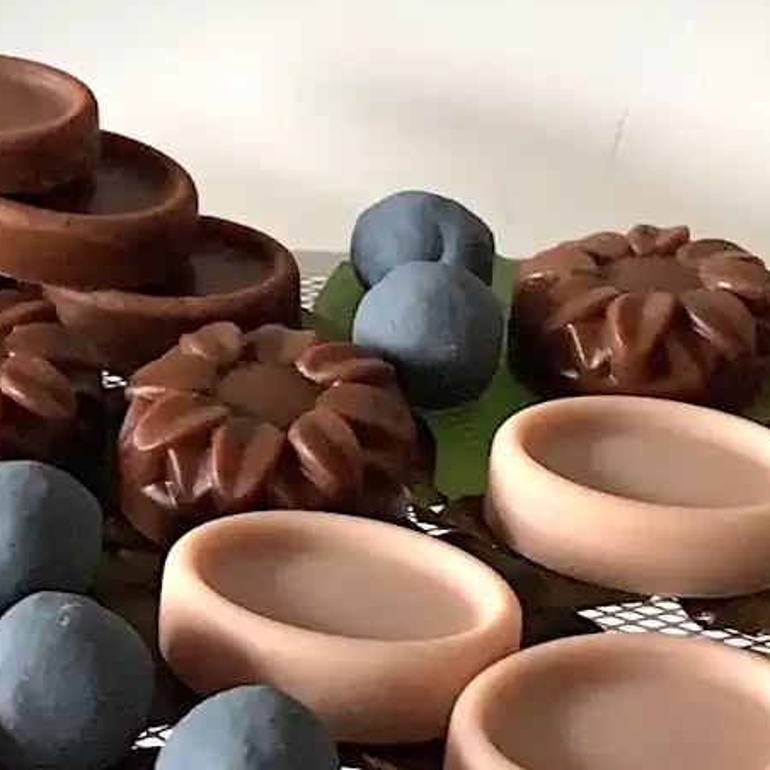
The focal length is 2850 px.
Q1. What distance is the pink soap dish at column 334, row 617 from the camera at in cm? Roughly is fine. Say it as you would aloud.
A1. Sixty-one centimetres.

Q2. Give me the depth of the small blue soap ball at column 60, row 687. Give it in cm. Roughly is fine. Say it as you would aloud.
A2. Fifty-eight centimetres.

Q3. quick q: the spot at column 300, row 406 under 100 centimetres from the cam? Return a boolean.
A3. True

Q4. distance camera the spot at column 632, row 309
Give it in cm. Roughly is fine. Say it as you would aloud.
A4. Seventy centimetres.

